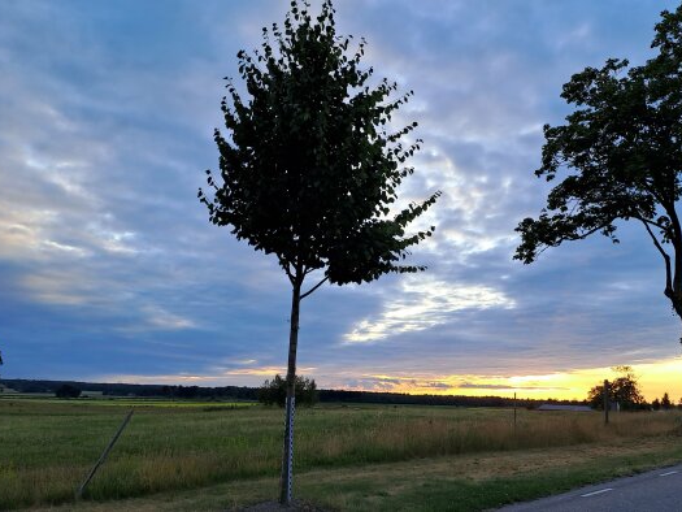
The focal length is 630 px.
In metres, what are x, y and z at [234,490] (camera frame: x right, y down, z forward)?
(-2.07, 4.59, 12.56)

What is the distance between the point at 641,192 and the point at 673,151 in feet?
13.2

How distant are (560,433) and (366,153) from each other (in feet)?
60.0

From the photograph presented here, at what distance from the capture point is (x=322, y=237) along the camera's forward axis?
10006mm

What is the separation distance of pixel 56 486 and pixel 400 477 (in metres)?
7.06

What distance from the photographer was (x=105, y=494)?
12.4 m

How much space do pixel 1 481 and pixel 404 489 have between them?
7.71 m

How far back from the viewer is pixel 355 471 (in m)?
16.1

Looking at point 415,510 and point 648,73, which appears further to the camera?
point 648,73

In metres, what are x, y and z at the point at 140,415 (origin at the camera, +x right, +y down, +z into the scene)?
(-19.82, 15.82, 64.41)

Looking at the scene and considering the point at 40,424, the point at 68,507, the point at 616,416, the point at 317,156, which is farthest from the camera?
the point at 40,424

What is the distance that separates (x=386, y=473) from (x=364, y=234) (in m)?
7.76

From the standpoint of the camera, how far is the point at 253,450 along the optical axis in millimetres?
17765

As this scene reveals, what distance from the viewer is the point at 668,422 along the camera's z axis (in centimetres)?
3187

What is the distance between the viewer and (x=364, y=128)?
10.1 meters

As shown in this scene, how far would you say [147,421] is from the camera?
50647 mm

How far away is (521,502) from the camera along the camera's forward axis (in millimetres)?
11178

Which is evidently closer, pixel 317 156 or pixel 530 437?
pixel 317 156

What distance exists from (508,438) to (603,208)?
14166 millimetres

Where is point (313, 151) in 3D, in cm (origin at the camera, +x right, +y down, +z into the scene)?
(-40, -156, 949)

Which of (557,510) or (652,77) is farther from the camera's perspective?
(652,77)

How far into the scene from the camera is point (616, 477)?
1409cm

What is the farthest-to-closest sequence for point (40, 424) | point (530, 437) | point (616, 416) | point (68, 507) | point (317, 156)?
point (40, 424), point (616, 416), point (530, 437), point (68, 507), point (317, 156)
